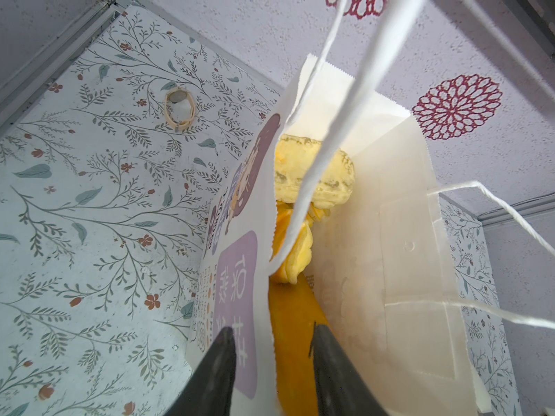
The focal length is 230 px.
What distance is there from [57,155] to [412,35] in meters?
0.611

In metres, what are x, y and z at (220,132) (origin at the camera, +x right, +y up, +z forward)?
(-0.107, 0.131, 0.433)

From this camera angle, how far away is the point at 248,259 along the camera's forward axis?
124 millimetres

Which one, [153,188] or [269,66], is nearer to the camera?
[153,188]

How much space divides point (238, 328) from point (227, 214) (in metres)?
0.101

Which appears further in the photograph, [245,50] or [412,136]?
[245,50]

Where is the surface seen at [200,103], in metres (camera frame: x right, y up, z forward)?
(-0.144, 0.181, 0.433)

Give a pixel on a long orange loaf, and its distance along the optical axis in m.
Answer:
(292, 323), 0.187 m

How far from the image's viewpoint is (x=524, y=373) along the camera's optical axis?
611 mm

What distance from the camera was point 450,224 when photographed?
69.7 cm

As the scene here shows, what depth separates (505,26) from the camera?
1.311 feet

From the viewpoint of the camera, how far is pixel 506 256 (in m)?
0.732

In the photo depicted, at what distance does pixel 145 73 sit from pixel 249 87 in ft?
0.641

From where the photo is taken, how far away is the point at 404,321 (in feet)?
0.552

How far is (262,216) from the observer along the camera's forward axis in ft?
0.386

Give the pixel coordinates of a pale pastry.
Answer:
[309,169]

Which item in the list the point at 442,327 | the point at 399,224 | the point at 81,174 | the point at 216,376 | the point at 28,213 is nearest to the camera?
the point at 216,376

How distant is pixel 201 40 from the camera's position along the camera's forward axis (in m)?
0.493

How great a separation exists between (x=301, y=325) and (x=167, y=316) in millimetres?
205
